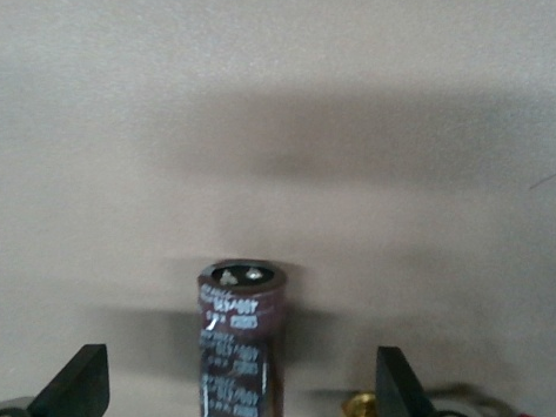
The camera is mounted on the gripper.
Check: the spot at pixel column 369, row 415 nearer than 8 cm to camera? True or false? False
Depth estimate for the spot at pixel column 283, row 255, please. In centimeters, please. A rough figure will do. Roughly 17 cm
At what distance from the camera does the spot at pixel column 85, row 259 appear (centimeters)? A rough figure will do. Roughly 17 cm
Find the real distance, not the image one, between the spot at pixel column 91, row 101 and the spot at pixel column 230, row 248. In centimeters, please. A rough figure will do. Roughly 7 cm
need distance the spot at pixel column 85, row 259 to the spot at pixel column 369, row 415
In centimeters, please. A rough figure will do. Roughly 12 cm
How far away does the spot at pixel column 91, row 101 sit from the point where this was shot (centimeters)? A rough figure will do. Roughly 16 cm
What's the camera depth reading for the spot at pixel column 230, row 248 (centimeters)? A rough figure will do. Roughly 17 cm
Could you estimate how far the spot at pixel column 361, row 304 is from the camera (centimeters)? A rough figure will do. Roughly 17 cm
